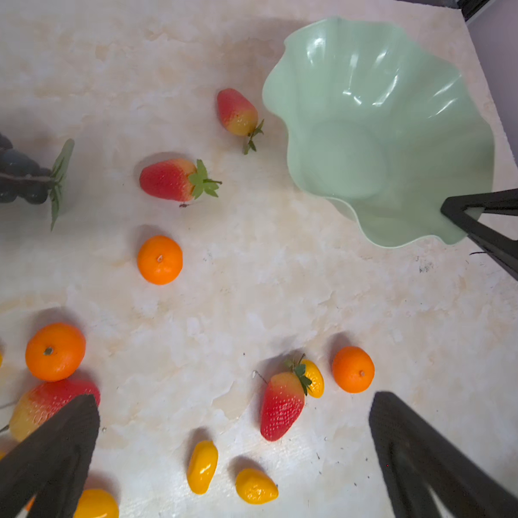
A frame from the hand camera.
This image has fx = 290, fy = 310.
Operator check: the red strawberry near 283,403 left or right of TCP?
Right

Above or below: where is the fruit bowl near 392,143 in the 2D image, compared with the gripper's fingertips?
Above

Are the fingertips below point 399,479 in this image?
No

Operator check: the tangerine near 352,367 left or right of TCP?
Right

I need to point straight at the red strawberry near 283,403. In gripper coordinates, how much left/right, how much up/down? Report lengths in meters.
Right: 0.05 meters, down: 0.16 meters

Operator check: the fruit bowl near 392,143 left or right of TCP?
Right

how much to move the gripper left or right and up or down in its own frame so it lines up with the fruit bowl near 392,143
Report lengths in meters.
Right: 0.19 meters, up: 0.04 meters

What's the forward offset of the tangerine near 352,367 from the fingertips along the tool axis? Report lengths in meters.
0.15 meters

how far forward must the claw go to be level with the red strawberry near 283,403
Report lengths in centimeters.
12 centimeters

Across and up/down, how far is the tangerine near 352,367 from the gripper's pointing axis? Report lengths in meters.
Right: 0.13 meters, down: 0.15 meters

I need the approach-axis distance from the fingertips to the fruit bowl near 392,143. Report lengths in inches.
11 inches

